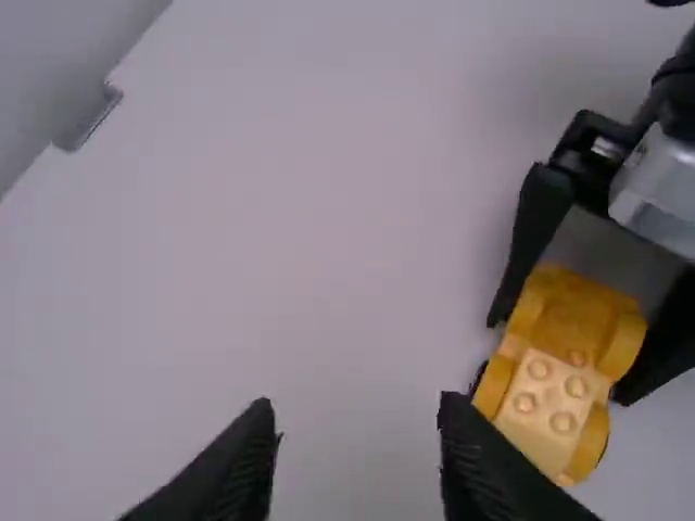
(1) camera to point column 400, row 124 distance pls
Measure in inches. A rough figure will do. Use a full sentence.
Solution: The camera sees point column 400, row 124 at a depth of 11 in.
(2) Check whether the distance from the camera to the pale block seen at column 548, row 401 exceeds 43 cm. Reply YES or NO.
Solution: NO
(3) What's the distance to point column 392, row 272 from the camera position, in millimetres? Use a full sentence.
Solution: Along the camera's viewing axis, point column 392, row 272 is 252 mm out.
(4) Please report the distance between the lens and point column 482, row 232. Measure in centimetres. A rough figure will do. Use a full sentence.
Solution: Seen from the camera, point column 482, row 232 lies at a depth of 25 cm.
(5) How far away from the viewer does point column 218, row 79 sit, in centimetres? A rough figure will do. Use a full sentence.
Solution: From the viewpoint of this photo, point column 218, row 79 is 33 cm away.
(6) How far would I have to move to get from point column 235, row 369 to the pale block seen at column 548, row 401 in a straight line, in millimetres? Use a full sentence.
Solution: In the real scene, point column 235, row 369 and the pale block seen at column 548, row 401 are separated by 168 mm, point to point.
